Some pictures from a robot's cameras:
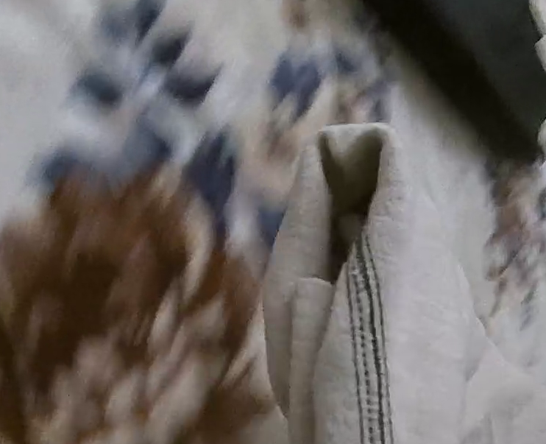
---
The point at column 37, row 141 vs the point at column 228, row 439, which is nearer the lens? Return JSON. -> {"result": "point at column 37, row 141"}
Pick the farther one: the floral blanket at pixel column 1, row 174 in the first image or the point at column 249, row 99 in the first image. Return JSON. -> {"result": "point at column 249, row 99 in the first image"}
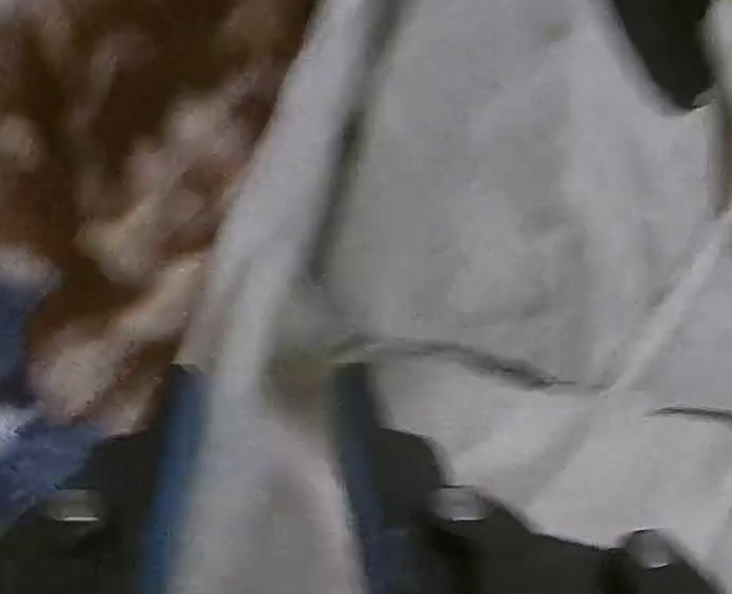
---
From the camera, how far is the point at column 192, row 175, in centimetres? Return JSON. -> {"result_cm": 14}
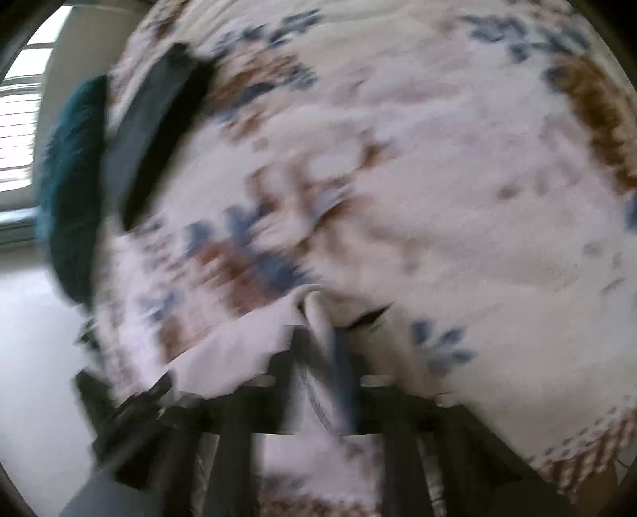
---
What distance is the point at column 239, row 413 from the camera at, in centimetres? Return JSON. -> {"result_cm": 6}
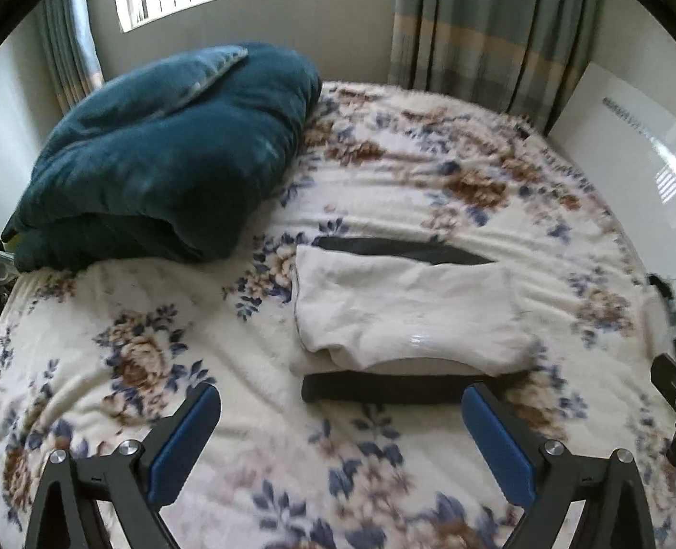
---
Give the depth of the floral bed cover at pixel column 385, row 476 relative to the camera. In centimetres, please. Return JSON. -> {"result_cm": 28}
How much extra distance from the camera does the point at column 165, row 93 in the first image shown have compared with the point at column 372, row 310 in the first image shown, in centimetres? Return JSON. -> {"result_cm": 12}
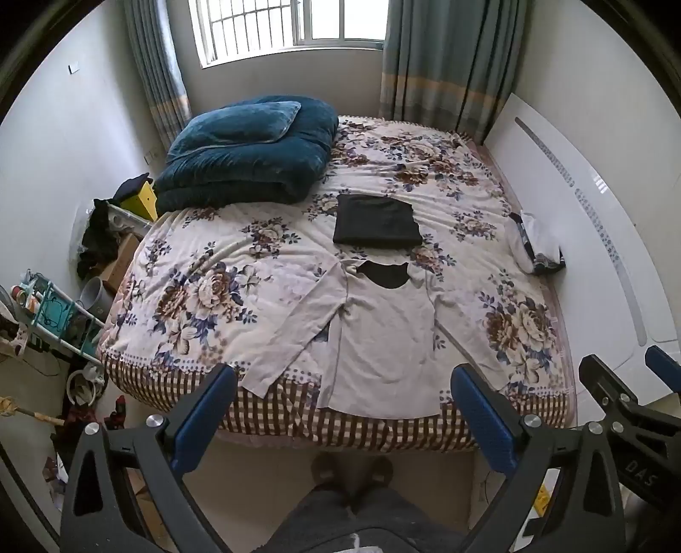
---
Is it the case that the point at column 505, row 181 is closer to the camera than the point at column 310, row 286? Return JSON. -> {"result": false}
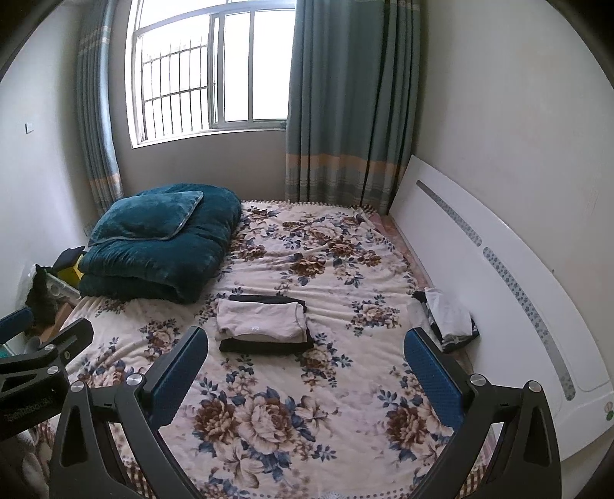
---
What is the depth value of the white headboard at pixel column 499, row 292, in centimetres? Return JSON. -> {"result_cm": 66}
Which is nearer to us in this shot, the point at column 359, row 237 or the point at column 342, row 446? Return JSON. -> {"result": "point at column 342, row 446"}
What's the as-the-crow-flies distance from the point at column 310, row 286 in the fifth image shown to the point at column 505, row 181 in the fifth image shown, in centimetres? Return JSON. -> {"result_cm": 128}
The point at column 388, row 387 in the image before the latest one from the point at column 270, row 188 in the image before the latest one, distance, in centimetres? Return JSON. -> {"result_cm": 85}
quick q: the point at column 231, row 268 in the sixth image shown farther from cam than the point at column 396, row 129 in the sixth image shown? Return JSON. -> {"result": false}
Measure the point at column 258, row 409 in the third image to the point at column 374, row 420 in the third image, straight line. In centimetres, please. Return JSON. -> {"result_cm": 4}
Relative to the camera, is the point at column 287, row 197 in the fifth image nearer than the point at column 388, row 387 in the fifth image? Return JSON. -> {"result": false}
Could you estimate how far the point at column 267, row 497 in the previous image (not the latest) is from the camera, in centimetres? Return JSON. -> {"result_cm": 86}
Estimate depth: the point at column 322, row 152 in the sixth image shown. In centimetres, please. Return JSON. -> {"result_cm": 152}
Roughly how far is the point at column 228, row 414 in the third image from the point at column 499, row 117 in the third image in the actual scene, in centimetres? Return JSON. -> {"result_cm": 20}
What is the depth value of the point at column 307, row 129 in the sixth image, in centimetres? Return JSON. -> {"result_cm": 139}
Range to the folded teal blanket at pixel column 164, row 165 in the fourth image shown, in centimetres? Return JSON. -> {"result_cm": 32}
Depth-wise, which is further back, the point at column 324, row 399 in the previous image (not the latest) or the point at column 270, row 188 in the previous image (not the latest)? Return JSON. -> {"result": "point at column 270, row 188 in the previous image (not the latest)"}
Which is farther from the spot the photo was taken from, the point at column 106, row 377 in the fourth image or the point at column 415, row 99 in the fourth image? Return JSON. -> {"result": "point at column 415, row 99 in the fourth image"}
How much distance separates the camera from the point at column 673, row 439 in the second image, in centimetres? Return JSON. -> {"result_cm": 26}
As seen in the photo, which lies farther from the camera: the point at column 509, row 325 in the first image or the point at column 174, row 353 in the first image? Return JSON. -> {"result": "point at column 509, row 325 in the first image"}
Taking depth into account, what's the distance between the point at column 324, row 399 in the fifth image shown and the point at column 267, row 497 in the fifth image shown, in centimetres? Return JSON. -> {"result_cm": 73}
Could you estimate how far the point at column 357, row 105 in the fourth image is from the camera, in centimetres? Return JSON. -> {"result_cm": 81}
